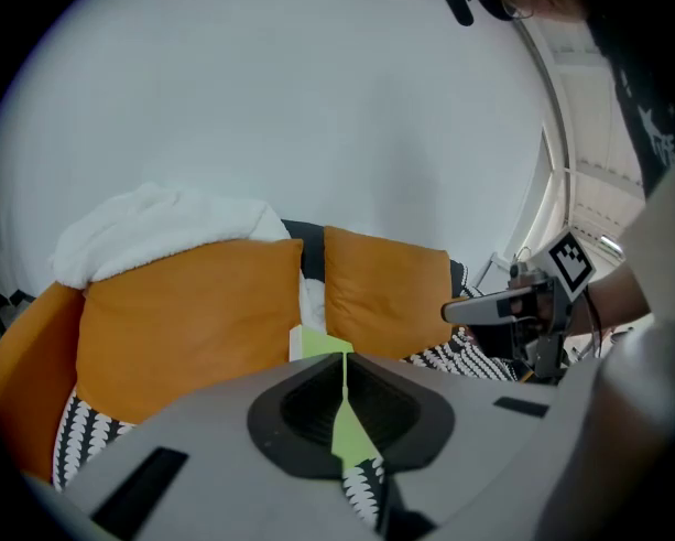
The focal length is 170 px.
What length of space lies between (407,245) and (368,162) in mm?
288

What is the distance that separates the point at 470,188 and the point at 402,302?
0.71 m

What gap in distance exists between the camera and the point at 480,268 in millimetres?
1016

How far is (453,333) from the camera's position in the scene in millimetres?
639

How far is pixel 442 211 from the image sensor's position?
2.114ft

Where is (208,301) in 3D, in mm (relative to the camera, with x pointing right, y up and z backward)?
(-206, -49, -225)

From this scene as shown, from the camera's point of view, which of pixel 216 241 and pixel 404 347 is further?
pixel 404 347

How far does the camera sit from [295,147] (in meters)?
0.39

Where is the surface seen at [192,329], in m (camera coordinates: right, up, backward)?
(-0.222, -0.090, -0.198)

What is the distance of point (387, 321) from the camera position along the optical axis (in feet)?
1.34

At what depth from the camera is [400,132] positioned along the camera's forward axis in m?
0.44

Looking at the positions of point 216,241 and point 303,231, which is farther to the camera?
point 303,231

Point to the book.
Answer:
(316, 346)

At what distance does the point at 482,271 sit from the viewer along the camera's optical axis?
41.38 inches

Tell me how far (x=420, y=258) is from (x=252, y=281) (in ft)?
1.52

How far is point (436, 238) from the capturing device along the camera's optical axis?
0.71 m

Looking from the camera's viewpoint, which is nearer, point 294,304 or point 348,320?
point 294,304

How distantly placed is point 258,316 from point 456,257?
1.01 m
